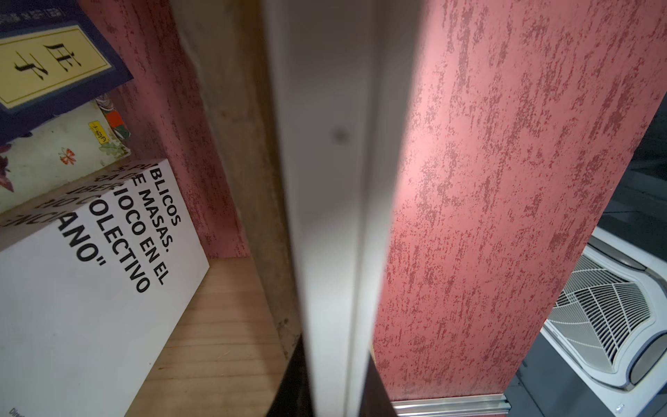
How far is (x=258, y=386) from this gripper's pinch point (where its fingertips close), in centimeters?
17.2

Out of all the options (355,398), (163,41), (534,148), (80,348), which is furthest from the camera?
(534,148)

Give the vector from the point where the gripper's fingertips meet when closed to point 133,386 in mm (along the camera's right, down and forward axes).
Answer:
(-177, 100, 113)

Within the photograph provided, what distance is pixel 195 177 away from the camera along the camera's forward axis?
38.0 cm

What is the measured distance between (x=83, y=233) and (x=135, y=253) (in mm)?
50

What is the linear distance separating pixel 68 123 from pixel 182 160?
0.591ft

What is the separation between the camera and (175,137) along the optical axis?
1.153 ft

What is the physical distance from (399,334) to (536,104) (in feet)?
1.62

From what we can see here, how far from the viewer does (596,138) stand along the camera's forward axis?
35.6 cm

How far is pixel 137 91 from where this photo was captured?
0.32 metres

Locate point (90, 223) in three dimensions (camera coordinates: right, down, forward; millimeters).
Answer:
(-187, 12, 181)

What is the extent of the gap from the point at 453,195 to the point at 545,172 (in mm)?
148

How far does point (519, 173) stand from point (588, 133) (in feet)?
0.34

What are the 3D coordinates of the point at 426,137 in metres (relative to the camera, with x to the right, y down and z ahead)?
(0.143, -0.098, 0.352)

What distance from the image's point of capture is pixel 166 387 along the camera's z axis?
0.22 metres

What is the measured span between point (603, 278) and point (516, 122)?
179.8cm

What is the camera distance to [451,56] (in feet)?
1.00

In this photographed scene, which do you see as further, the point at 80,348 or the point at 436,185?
the point at 436,185

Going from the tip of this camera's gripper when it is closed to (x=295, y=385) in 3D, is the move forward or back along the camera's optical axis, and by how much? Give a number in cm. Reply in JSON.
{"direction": "back", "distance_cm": 2.9}

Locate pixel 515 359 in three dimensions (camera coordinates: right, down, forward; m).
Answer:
(0.485, 0.376, 0.615)

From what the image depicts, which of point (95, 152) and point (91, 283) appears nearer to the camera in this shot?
point (91, 283)

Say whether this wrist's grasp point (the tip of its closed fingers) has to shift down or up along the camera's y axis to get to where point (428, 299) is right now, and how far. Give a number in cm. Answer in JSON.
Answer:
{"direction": "down", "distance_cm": 13.4}

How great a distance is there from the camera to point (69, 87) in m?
0.17

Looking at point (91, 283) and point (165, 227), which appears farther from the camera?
point (165, 227)

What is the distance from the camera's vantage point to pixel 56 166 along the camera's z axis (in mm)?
185

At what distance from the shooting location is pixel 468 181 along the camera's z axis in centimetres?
38.3

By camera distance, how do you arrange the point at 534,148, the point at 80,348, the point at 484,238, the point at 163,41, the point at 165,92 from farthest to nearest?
the point at 484,238, the point at 534,148, the point at 165,92, the point at 163,41, the point at 80,348
